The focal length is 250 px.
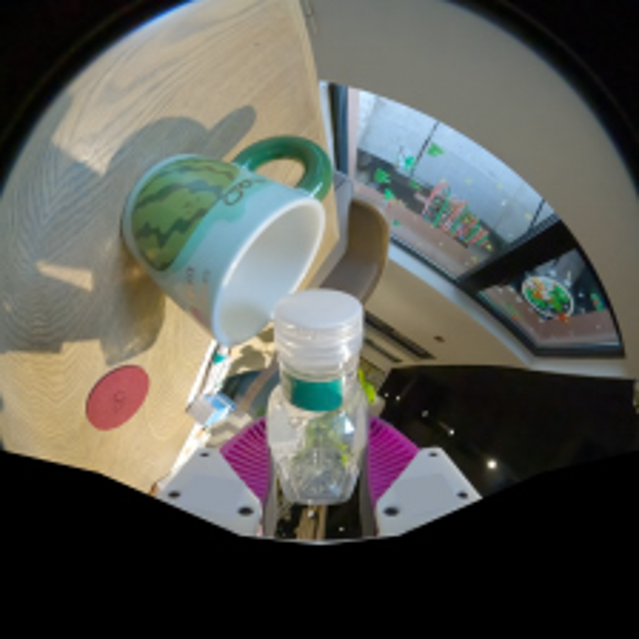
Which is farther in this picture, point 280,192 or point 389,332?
point 389,332

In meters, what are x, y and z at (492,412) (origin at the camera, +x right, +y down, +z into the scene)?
(2.437, 1.324, 2.709)

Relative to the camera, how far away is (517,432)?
2194 millimetres

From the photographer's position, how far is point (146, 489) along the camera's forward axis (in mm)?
320

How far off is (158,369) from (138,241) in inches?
7.07

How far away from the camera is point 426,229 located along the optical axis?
1291mm

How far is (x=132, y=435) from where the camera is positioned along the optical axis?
8.62 inches

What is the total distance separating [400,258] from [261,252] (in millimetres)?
1654

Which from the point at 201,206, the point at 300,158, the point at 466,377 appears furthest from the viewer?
the point at 466,377

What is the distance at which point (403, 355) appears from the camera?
4961 millimetres

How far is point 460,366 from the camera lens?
318.4 cm

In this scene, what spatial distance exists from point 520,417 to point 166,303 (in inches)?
143.25

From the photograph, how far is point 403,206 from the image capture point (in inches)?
48.38

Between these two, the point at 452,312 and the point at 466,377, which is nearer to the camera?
the point at 452,312

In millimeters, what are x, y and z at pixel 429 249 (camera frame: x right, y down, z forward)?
(716, -453, 1484)

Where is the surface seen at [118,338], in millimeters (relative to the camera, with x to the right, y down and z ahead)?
(-160, 15, 149)

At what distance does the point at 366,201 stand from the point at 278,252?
1045 mm

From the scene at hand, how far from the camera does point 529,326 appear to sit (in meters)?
1.330

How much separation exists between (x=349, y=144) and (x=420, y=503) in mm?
1293

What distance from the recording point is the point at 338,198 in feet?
3.094

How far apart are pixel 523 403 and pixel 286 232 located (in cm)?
352.5

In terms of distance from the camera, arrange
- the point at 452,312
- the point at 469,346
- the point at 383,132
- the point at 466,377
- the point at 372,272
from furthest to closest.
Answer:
the point at 466,377
the point at 469,346
the point at 452,312
the point at 372,272
the point at 383,132

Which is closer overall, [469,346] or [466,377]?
[469,346]
